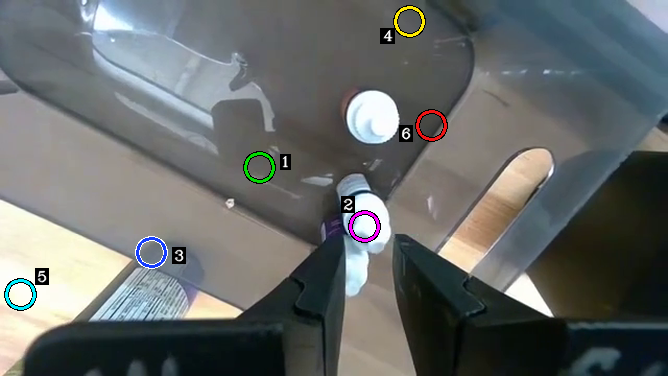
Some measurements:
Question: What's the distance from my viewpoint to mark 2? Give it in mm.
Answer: Around 111 millimeters.

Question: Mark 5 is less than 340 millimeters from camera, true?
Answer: Yes.

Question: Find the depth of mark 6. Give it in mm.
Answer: Around 154 millimeters.

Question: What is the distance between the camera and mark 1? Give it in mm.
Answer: Around 154 millimeters.

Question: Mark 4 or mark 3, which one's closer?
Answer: Mark 4.

